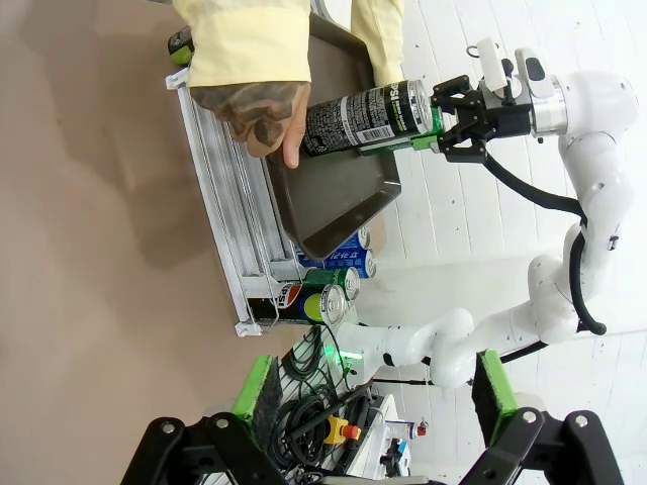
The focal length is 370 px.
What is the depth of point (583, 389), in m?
1.821
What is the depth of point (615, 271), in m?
1.540
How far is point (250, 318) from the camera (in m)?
0.527
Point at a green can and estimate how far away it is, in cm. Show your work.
Pixel: (345, 277)
Edge pixels: (310, 269), (359, 286)
Apparent size = sqrt((359 - 310)**2 + (286 - 269)**2) = 52 px
Real size ~ 7.8 cm
Distance = focal length * real size / apparent size = 370 * 7.8 / 52 = 55.5 cm
